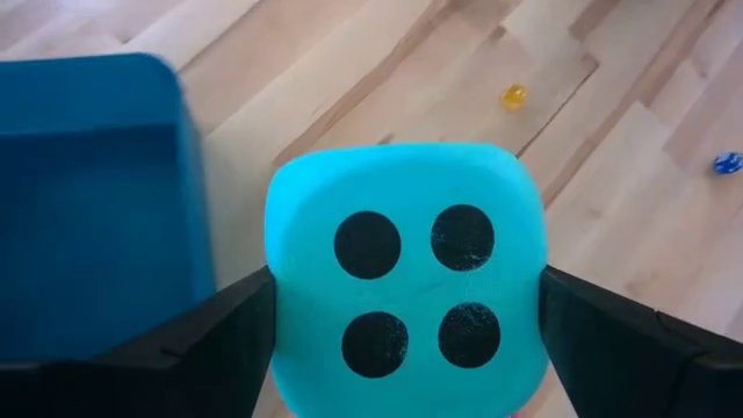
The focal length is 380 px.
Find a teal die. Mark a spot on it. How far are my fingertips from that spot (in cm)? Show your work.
Where the fingertips would meet: at (409, 277), depth ≈ 11.0 cm
Teal die: at (406, 237), depth ≈ 9.7 cm
Ahead = object depth − fingertip depth = 9.7 − 11.0 = -1.3 cm
Right of the fingertips ≈ -0.2 cm
Down from the fingertips ≈ -1.3 cm
Distance = √(ahead² + right² + down²) = √((-1.3)² + (-0.2)² + (-1.3)²) = 1.8 cm
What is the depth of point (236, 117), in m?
0.268
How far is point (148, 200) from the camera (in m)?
0.249
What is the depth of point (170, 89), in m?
0.217
